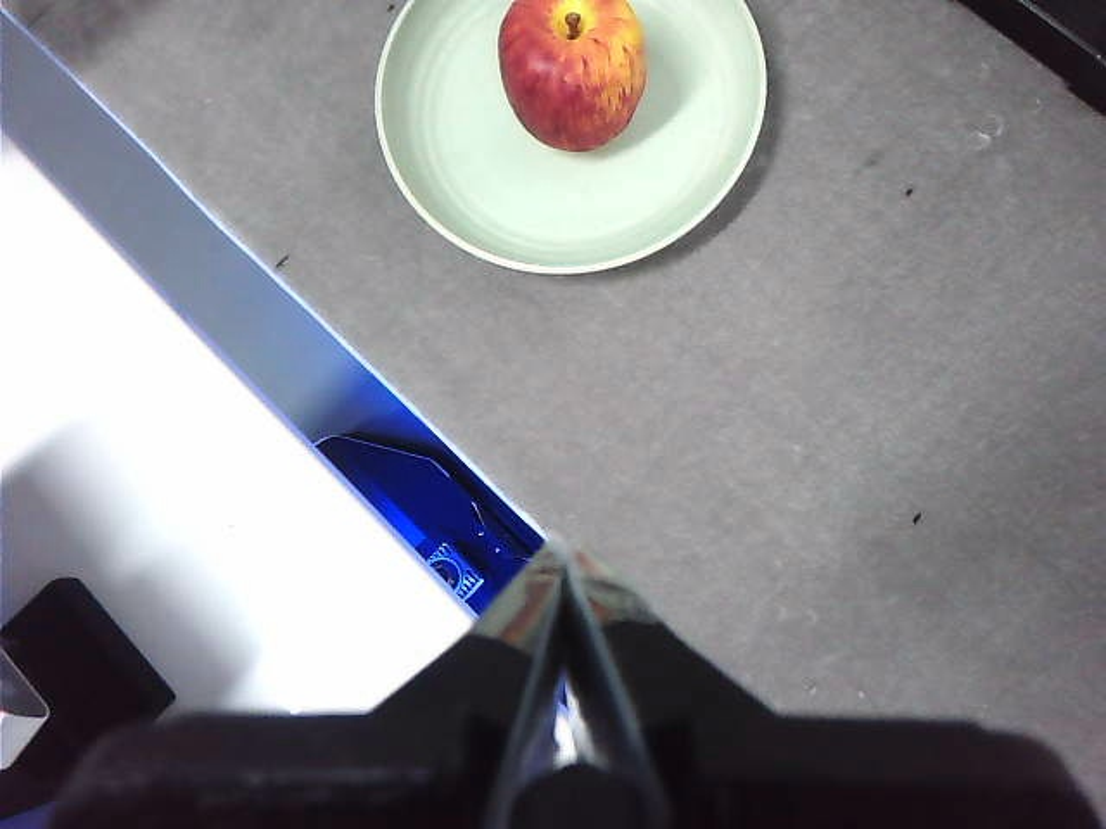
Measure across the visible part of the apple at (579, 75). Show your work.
Physical size ≈ 6.9 cm
Endpoints: (502, 75), (647, 75)
Size in the image = 647 − 502 = 145 px
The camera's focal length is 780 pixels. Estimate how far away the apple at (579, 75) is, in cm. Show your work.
Distance from the camera = focal length × physical size ÷ size in the image = 780 × 6.9 ÷ 145 = 37.1 cm
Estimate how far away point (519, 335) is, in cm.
40.4
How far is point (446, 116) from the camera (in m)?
0.428
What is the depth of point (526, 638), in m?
0.096
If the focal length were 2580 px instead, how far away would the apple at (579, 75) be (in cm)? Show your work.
Distance from the camera = focal length × physical size ÷ size in the image = 2580 × 6.9 ÷ 145 = 122.8 cm
